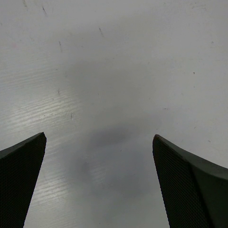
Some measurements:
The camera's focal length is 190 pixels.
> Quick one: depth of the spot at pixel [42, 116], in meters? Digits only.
0.255
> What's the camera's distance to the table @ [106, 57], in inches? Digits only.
10.9
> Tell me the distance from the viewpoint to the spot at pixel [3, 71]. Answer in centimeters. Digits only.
24.8
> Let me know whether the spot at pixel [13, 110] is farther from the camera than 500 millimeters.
no
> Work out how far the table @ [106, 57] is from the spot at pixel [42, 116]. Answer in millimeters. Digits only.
126
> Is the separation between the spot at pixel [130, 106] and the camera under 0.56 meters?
yes
